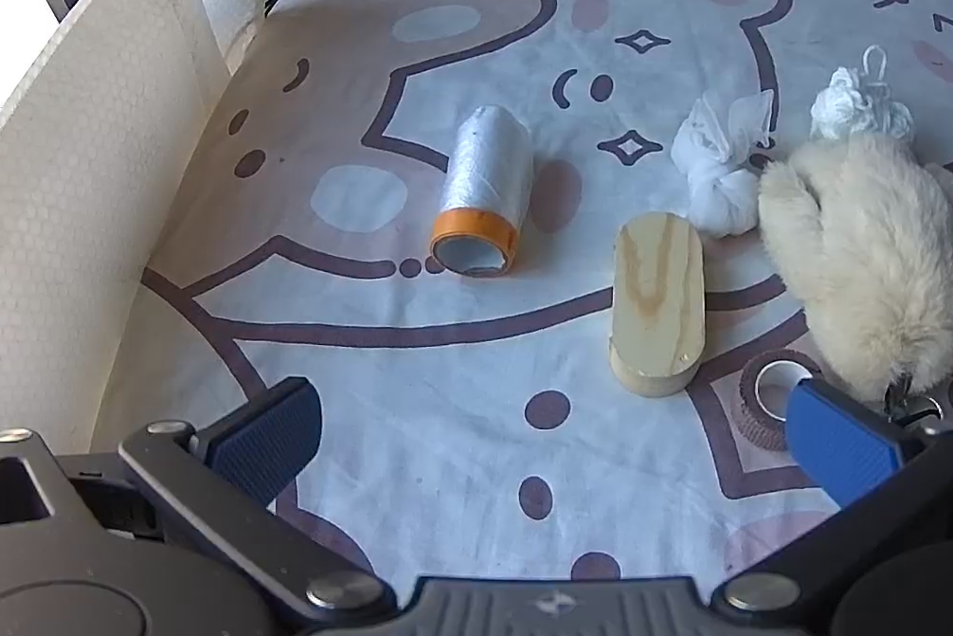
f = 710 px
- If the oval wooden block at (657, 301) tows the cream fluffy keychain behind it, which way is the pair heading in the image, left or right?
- left
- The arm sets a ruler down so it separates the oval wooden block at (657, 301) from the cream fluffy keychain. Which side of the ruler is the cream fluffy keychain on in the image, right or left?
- right
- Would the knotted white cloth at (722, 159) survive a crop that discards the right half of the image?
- no
